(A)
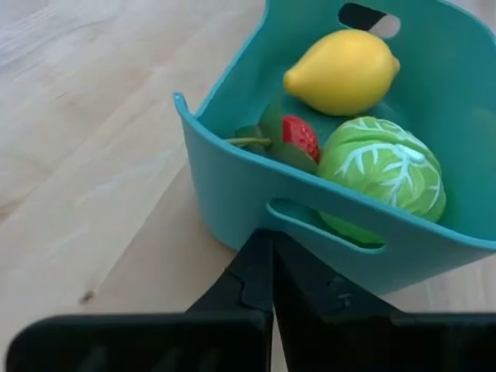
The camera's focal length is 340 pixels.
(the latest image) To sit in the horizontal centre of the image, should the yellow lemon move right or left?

left

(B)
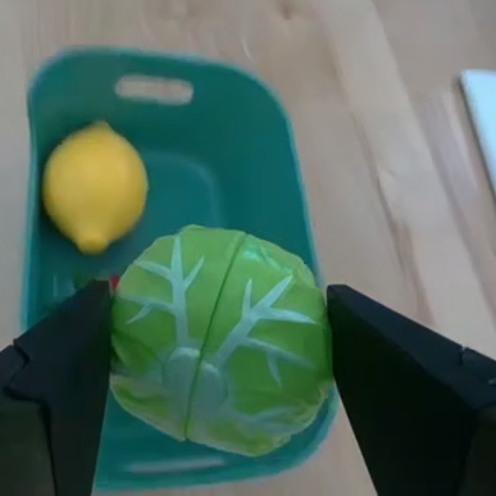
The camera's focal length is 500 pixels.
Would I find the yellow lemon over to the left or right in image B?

left

